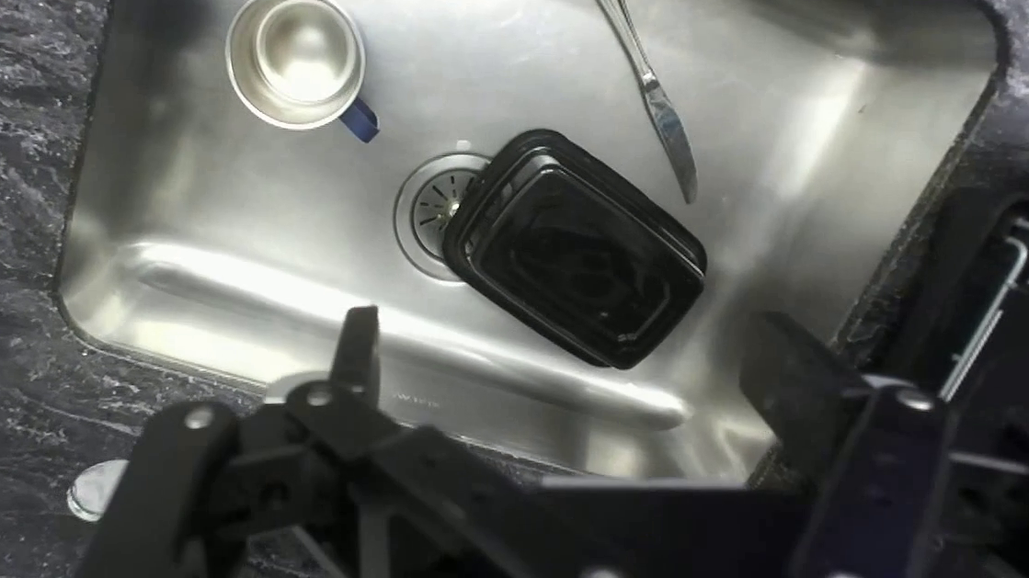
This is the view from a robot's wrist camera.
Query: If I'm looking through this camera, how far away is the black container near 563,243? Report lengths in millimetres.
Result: 551 mm
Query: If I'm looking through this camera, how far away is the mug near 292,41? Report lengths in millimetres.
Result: 503 mm
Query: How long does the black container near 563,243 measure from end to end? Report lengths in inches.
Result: 8.4 in
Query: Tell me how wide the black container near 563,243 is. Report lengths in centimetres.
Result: 14.4 cm
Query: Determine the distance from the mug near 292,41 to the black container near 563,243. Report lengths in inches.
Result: 10.4 in
